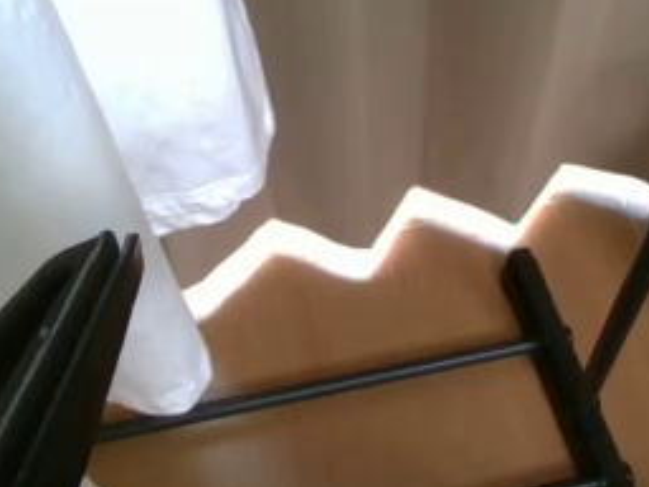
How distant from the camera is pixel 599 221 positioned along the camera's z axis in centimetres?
104.3

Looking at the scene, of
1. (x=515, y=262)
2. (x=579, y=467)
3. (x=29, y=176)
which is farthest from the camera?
(x=515, y=262)

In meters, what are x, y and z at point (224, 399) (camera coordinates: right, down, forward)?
(-0.103, 0.165, 0.880)

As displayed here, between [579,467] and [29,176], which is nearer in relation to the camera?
[29,176]

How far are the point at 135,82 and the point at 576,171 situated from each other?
28.08 inches

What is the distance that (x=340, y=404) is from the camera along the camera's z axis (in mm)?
881

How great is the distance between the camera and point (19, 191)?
0.34m

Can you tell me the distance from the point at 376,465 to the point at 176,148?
0.43 metres

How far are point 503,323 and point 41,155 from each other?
69.5 centimetres

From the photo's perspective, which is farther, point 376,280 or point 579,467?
point 376,280

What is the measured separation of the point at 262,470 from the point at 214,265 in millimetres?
251

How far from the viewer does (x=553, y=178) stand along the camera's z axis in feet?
3.47

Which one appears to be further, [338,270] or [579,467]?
[338,270]

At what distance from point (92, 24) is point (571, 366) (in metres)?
0.61

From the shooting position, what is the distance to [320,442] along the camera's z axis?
0.85 m

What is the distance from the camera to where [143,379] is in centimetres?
47.0

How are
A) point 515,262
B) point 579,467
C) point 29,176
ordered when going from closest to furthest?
1. point 29,176
2. point 579,467
3. point 515,262

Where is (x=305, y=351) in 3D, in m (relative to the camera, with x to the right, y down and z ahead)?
(-0.018, 0.121, 0.928)

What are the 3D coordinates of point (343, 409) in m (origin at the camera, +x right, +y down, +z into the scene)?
(0.023, 0.177, 0.878)

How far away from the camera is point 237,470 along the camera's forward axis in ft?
2.75

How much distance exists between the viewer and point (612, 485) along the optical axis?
779 mm

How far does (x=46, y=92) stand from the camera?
0.32 metres

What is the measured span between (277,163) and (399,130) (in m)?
0.13
